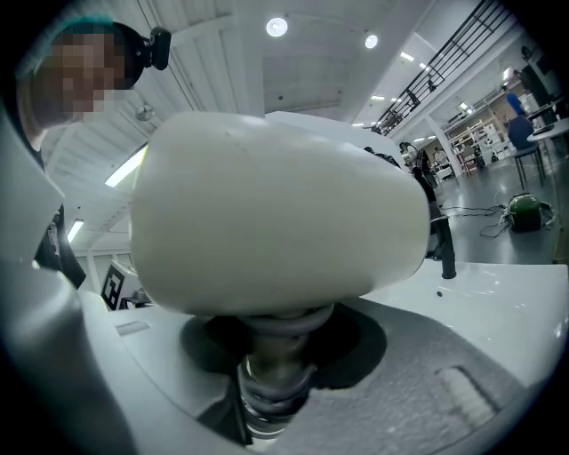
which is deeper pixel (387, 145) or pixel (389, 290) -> pixel (387, 145)
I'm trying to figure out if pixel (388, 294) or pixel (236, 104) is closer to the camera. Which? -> pixel (388, 294)
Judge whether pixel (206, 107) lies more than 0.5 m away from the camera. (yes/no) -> yes
